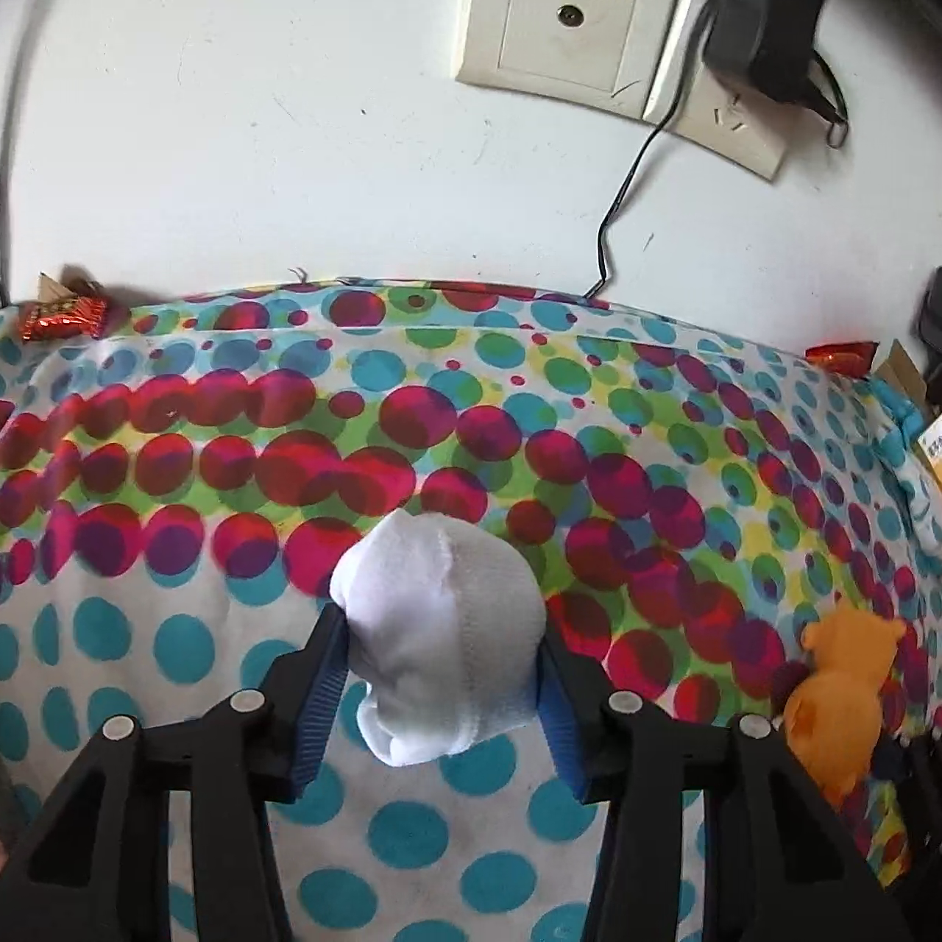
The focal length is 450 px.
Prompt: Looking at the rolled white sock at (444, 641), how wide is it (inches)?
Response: 1.9 in

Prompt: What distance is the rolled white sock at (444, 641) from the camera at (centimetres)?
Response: 9.3 cm

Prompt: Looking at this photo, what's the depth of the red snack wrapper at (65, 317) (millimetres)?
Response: 182 mm

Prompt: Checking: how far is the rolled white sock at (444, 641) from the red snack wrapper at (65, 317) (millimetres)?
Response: 271 mm

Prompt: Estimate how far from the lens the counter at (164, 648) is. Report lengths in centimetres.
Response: 12.9 cm

